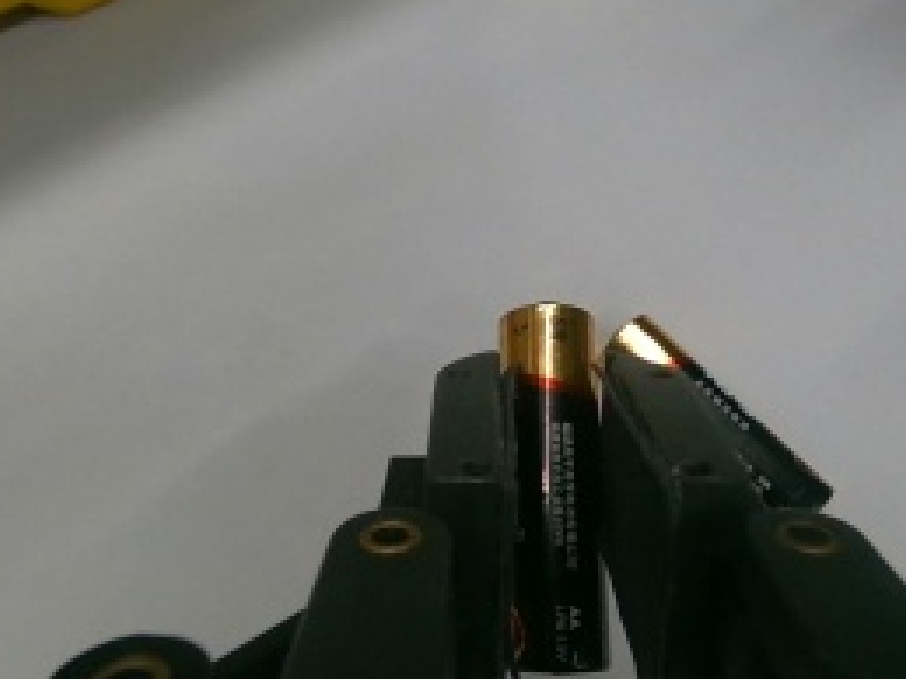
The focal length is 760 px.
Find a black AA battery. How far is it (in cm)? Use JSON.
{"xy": [547, 330], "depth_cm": 10.9}
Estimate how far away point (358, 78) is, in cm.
19.3
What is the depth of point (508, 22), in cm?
20.7
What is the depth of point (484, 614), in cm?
7.9
